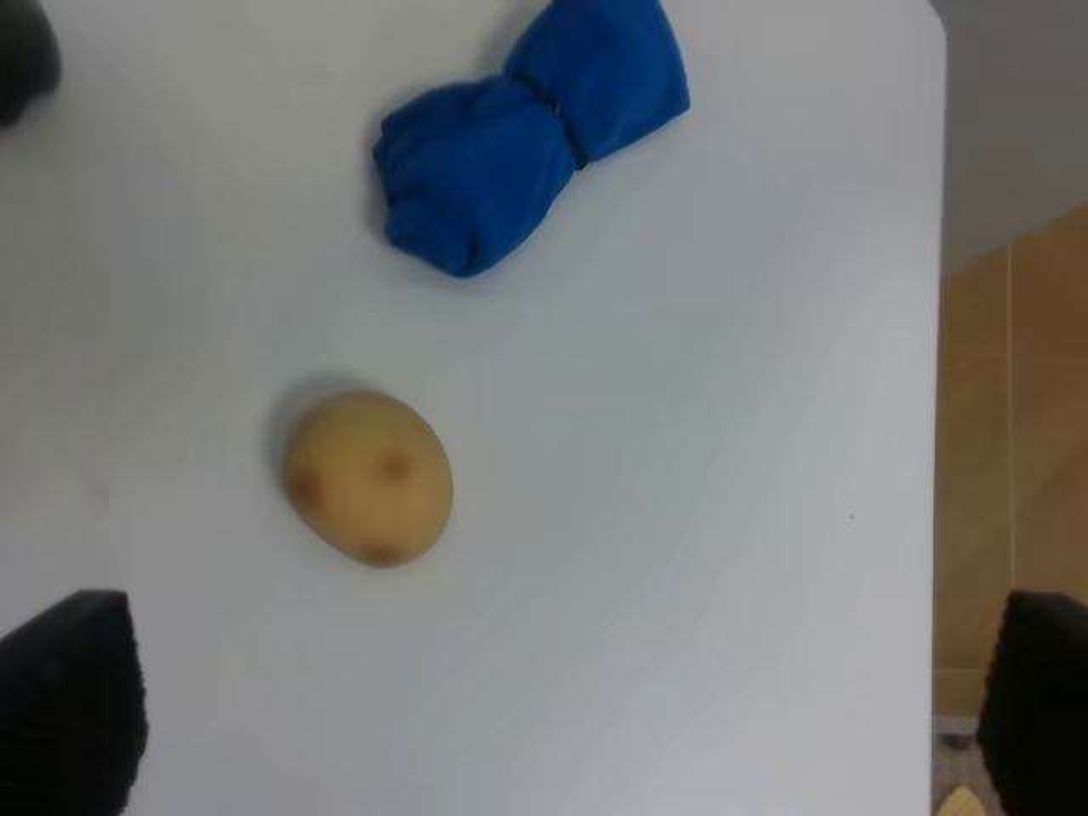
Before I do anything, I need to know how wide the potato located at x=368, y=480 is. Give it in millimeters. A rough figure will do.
about 74 mm
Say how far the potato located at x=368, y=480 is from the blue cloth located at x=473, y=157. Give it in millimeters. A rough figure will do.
about 142 mm
